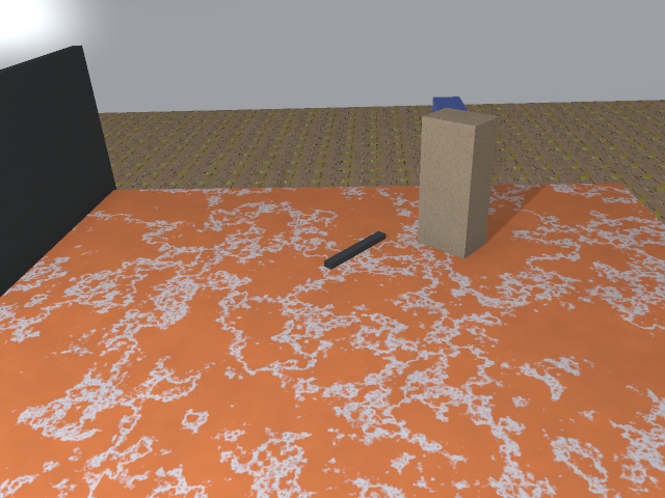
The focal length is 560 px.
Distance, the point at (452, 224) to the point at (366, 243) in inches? 6 inches
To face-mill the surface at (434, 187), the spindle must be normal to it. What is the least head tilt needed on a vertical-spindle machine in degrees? 90 deg
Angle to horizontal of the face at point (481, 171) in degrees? 90 deg
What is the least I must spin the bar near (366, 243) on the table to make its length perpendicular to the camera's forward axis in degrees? 47 deg
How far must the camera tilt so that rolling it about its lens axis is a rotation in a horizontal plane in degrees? 62 deg
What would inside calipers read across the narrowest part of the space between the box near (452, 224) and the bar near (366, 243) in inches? 2 inches
